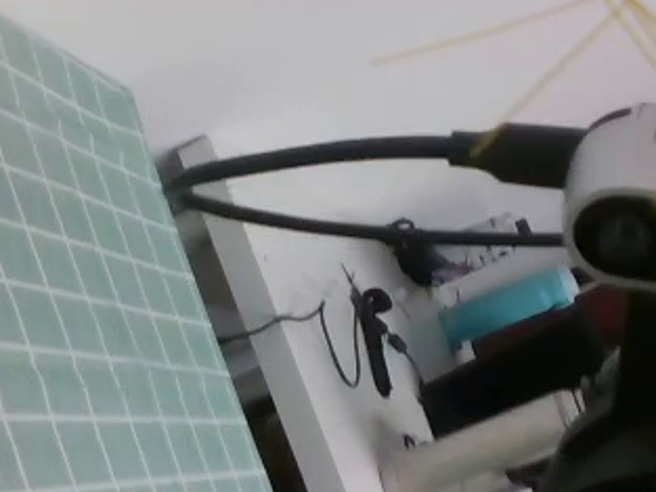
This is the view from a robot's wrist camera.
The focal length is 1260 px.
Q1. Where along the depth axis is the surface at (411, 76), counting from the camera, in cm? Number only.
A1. 110.2

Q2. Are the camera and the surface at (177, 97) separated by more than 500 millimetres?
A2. yes

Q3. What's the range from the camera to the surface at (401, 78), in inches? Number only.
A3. 43.2

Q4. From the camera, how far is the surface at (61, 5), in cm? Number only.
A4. 83.0

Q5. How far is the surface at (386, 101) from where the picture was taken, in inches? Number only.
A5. 44.3

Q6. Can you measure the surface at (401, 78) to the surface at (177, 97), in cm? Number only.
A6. 20.9

